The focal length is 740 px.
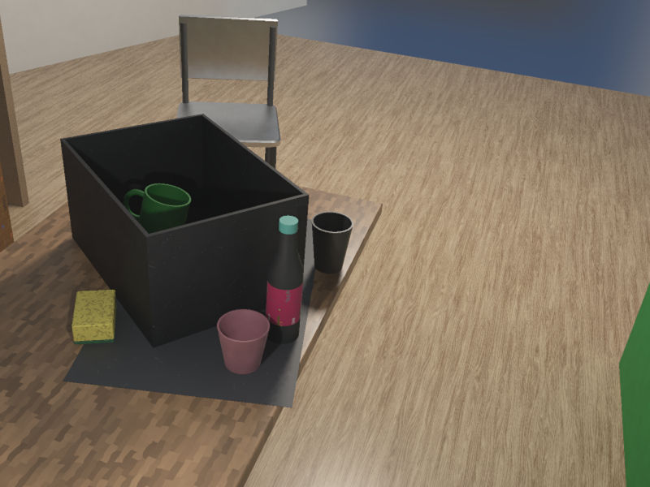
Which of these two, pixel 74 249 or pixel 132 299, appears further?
pixel 74 249

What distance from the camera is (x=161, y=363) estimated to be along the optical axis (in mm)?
1212

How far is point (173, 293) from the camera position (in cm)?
121.0

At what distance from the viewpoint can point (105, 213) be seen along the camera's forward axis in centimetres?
127.4

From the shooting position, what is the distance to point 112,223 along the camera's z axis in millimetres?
1253

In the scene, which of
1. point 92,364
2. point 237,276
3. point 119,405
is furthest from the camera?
point 237,276

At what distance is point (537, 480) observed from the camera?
7.283ft

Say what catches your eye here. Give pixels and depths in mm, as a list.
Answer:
- sponge [94,316]: 1237 mm
- cup [243,329]: 1235 mm
- bottle [284,285]: 1210 mm
- mug [159,212]: 1354 mm

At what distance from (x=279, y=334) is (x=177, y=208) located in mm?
309

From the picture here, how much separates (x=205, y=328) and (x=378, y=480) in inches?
43.40

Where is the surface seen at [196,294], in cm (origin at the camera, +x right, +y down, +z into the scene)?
(-21.7, 8.5, 124.0)

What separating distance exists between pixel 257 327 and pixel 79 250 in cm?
47.0

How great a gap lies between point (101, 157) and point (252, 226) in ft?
1.345

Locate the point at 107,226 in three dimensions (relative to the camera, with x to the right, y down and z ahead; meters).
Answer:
(-0.378, -0.029, 1.282)

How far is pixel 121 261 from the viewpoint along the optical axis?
1267 millimetres

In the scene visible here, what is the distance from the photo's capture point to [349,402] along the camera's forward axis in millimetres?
2440

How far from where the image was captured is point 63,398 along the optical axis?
112.8 centimetres
